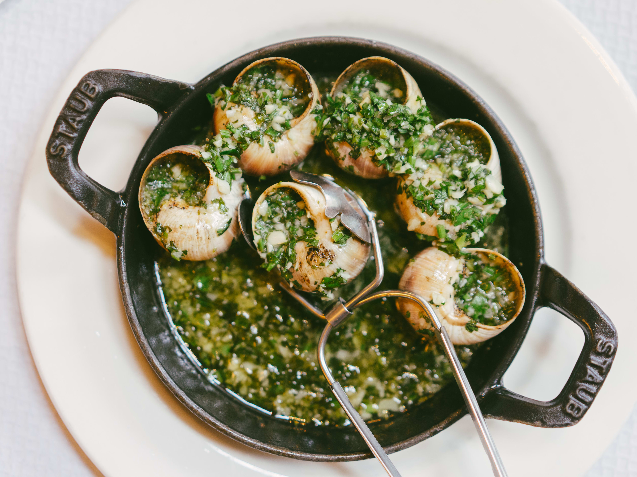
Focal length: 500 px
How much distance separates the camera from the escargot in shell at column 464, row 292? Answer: 6.9 in.
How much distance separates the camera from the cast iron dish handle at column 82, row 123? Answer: 6.3 in.
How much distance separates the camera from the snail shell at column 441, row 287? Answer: 6.8 in.
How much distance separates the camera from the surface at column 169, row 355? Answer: 7.3 in.
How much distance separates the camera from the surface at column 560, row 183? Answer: 7.3 in.
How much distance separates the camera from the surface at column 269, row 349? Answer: 7.5 in.
